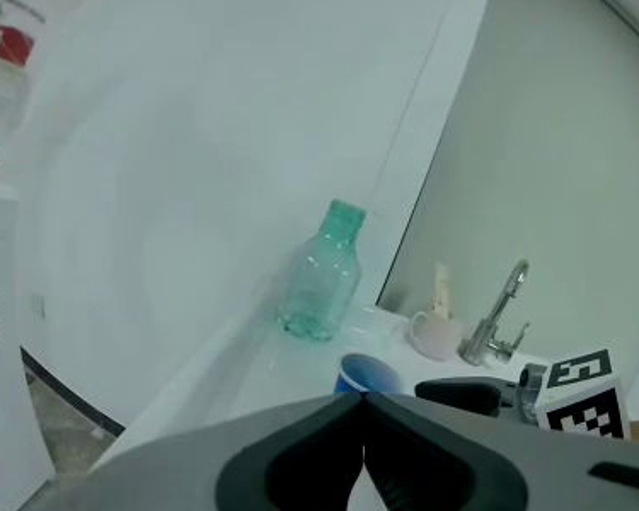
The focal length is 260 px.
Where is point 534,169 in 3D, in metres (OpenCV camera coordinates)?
(0.674, -0.290, 0.634)

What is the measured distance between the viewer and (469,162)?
65.7cm

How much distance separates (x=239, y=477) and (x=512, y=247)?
87.3 cm

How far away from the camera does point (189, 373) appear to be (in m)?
0.233

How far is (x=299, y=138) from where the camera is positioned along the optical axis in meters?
0.545

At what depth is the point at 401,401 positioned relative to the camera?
0.090m

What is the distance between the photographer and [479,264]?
680mm

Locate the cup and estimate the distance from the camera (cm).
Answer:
[368,377], 25.9 cm

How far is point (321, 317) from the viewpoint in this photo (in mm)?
430

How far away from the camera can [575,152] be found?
0.606 meters

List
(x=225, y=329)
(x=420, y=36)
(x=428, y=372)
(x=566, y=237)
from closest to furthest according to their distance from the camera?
1. (x=225, y=329)
2. (x=428, y=372)
3. (x=420, y=36)
4. (x=566, y=237)

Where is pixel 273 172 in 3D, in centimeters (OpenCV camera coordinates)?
(-10.4, -18.2, 56.1)

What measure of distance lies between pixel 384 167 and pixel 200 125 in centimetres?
44.3

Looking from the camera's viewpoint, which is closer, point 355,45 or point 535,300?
point 355,45

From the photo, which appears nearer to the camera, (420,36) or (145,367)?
(420,36)

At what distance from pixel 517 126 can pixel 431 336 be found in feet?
2.365

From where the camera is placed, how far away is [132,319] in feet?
2.125

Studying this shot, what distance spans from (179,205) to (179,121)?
0.206m
